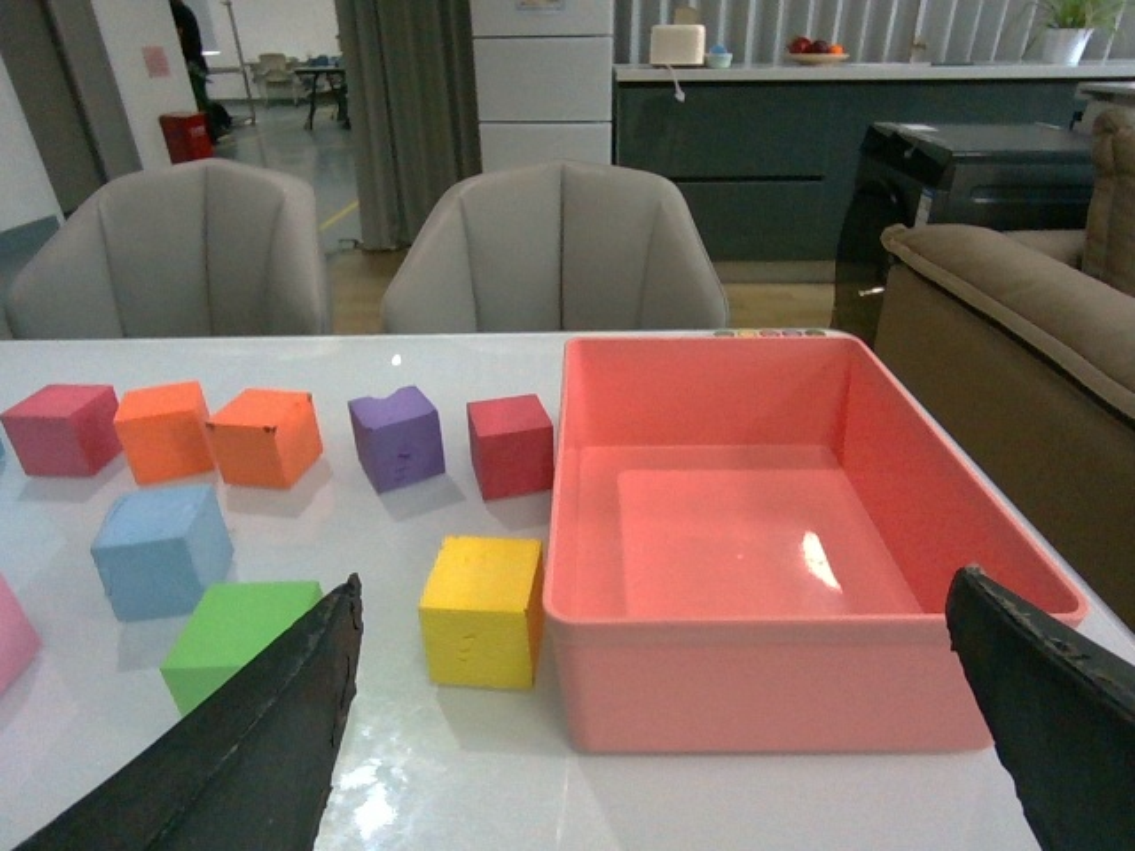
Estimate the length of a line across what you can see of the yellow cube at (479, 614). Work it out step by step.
Actual span ≈ 8.5 cm
Opposite edges: (477, 687), (483, 538)
Apparent span = √((483 − 477)² + (687 − 538)²) = 149 px
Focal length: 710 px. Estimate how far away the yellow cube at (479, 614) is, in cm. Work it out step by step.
Depth = focal length × actual span ÷ apparent span = 710 × 8.5 ÷ 149 = 40.5 cm
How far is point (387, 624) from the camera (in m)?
0.455
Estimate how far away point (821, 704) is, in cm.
34.2
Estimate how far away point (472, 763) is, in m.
0.369
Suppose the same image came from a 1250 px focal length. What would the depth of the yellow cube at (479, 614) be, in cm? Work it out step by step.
Depth = focal length × actual span ÷ apparent span = 1250 × 8.5 ÷ 149 = 71.3 cm
